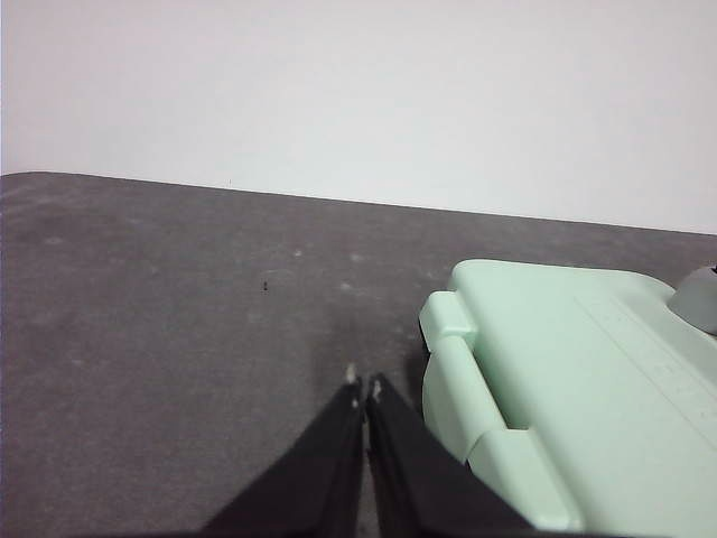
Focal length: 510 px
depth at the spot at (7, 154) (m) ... 0.652
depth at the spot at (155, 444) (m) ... 0.288
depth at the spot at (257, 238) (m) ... 0.568
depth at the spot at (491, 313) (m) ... 0.298
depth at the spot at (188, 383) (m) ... 0.336
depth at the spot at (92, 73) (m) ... 0.620
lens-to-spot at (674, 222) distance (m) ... 0.806
